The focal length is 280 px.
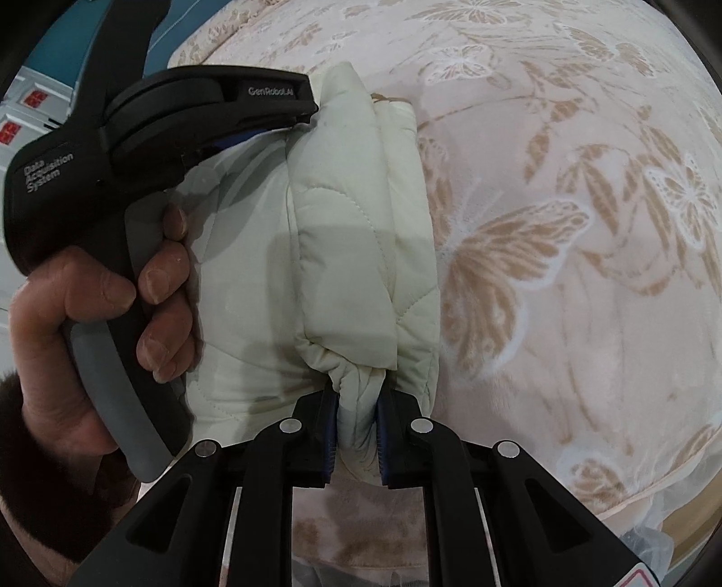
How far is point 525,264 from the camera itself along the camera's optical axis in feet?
0.365

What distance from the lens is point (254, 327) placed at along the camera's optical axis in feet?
0.364

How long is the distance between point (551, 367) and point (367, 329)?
0.263 ft

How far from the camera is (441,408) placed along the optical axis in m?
0.117

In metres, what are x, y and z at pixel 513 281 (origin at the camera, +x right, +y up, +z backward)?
(0.068, 0.010, -0.112)

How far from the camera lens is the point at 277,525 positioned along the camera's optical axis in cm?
4.2

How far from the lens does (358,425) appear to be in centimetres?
9.7

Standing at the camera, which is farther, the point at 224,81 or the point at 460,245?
the point at 460,245

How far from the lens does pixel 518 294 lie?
0.110 meters

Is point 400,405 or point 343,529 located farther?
point 343,529

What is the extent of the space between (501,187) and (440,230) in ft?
0.135

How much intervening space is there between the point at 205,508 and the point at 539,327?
132 millimetres

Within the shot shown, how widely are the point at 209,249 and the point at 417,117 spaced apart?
15.4 cm

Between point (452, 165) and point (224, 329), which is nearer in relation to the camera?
point (224, 329)

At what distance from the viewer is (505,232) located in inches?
4.67

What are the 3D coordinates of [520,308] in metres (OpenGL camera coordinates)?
(0.069, -0.002, -0.109)

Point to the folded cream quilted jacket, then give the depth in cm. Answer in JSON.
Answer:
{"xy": [361, 252], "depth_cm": 10.4}

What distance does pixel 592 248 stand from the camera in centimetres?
9.6
